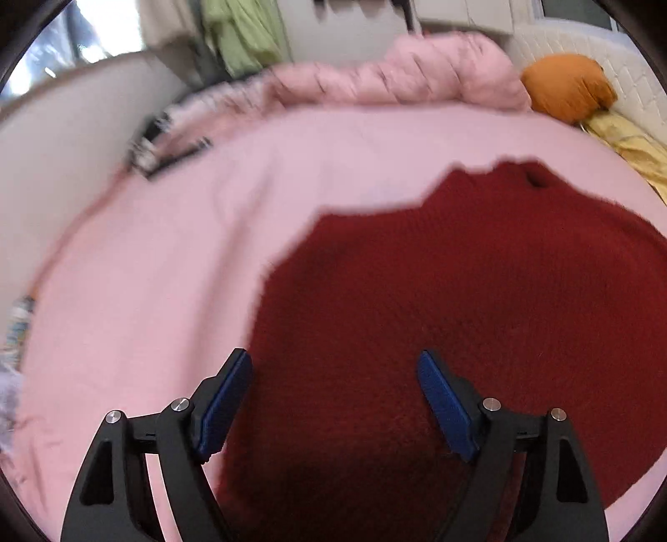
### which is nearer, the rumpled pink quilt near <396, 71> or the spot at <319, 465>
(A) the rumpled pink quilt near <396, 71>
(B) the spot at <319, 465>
B

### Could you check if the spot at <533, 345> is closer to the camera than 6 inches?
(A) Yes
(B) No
A

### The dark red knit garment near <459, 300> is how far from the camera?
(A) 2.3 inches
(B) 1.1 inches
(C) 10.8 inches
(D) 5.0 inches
D

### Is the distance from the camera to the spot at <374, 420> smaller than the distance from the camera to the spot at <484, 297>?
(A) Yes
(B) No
A

